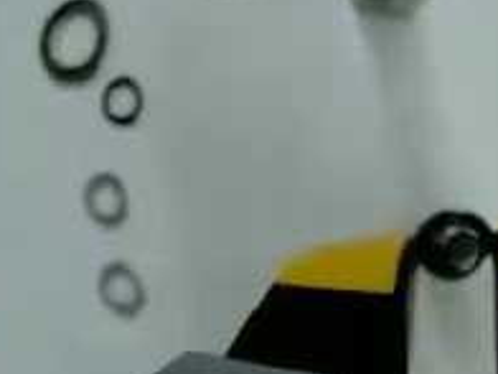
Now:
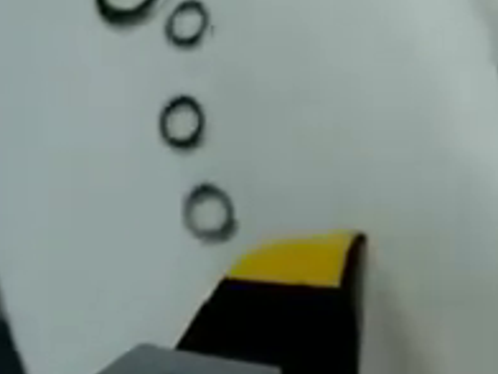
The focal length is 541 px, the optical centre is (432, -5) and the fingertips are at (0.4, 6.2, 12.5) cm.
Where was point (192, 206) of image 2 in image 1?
[108, 280]
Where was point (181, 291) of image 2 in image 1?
[96, 355]
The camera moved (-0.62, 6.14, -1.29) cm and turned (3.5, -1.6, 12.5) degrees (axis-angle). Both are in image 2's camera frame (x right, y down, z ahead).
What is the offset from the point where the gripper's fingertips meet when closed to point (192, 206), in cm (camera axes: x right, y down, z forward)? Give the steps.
Same point in image 1: (108, 280)
Lens distortion: too large to triangulate
Estimated depth ≈ 15.2 cm
Right of the camera ≈ -7.7 cm
Down from the camera ≈ 6.7 cm
From the fingertips = (right, down, depth) − fingertips = (-7.7, 6.7, 15.2) − (0.4, 6.2, 12.5) = (-8.1, 0.5, 2.7) cm
Between the fingers? no
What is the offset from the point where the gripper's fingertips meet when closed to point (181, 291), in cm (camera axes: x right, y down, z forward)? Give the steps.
Same point in image 1: (96, 355)
Lens distortion: too large to triangulate
Estimated depth ≈ 13.9 cm
Right of the camera ≈ -7.9 cm
Down from the camera ≈ 9.3 cm
From the fingertips = (right, down, depth) − fingertips = (-7.9, 9.3, 13.9) − (0.4, 6.2, 12.5) = (-8.3, 3.1, 1.4) cm
Between the fingers? no
